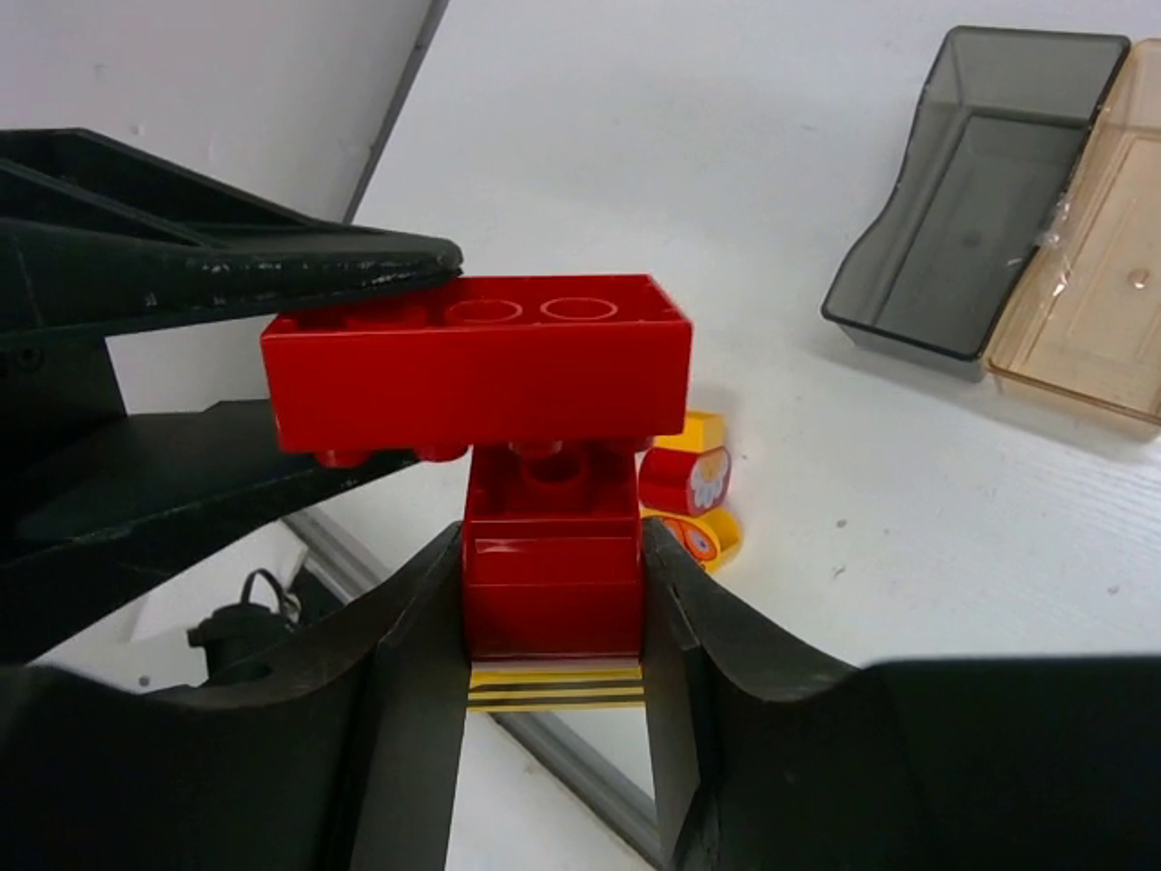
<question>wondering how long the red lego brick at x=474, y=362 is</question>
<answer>6.5 cm</answer>
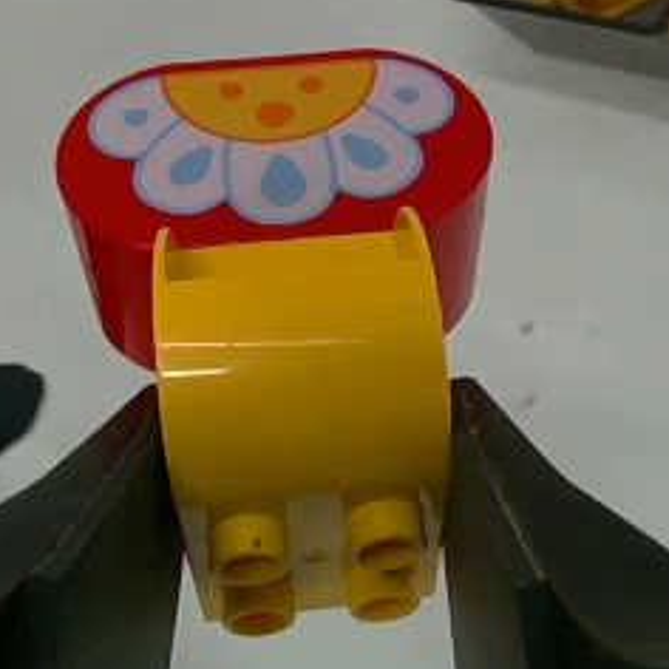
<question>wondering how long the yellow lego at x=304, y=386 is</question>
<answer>4.6 cm</answer>
